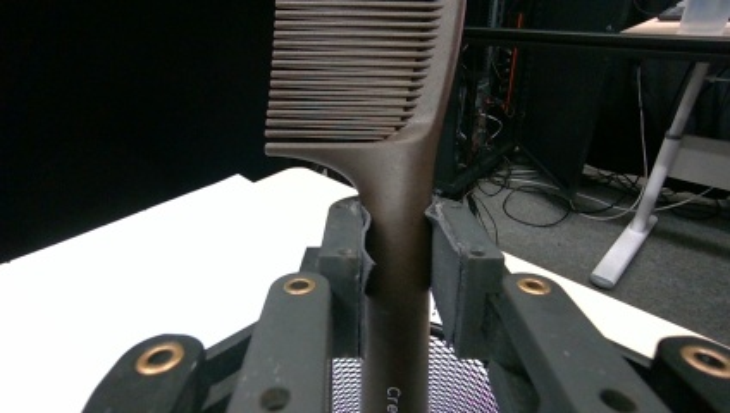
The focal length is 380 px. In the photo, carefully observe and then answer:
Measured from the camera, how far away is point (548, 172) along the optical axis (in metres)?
1.668

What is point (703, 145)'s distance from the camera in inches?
45.57

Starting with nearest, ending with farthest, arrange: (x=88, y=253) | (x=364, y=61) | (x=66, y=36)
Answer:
1. (x=364, y=61)
2. (x=88, y=253)
3. (x=66, y=36)

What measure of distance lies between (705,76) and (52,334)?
151.4 cm

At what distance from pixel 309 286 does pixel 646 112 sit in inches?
68.89

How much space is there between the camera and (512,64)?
70.95 inches

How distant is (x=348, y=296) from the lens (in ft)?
0.250

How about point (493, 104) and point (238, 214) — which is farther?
point (493, 104)

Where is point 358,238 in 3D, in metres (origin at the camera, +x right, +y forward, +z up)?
(-0.001, 0.082, -0.007)

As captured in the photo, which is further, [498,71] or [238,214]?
[498,71]

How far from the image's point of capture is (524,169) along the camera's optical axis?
75.48 inches

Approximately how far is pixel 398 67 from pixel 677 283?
4.935 ft

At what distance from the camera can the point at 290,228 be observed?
1.283 ft

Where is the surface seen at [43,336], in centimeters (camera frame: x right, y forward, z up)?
(-24.1, 28.0, -9.8)

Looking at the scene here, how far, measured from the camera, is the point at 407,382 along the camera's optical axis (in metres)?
0.101

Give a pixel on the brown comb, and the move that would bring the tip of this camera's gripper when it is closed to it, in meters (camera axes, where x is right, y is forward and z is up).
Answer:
(379, 129), offset (-0.005, -0.015, 0.026)

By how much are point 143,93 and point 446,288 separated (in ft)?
2.115

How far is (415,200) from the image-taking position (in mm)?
96
